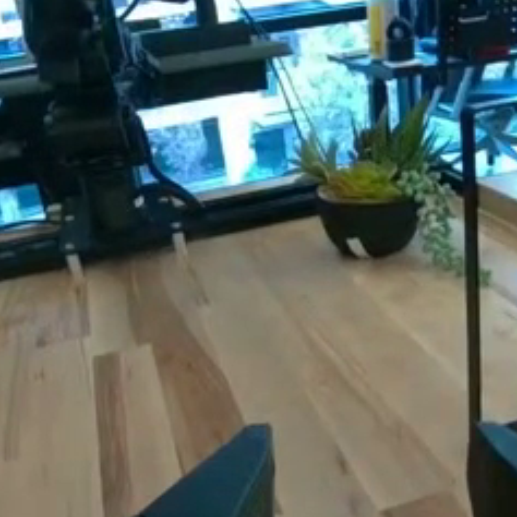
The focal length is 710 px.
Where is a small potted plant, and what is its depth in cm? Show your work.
Location: (385, 197)
Edges: (320, 218), (445, 186)
Apparent span = √((445 - 320)² + (218 - 186)²) = 129 px
Real span ≈ 12.0 cm
Depth = focal length × real span / apparent span = 710 × 12.0 / 129 = 66.0 cm
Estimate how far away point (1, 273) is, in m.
0.712
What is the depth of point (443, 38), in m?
2.337
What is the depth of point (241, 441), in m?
0.100
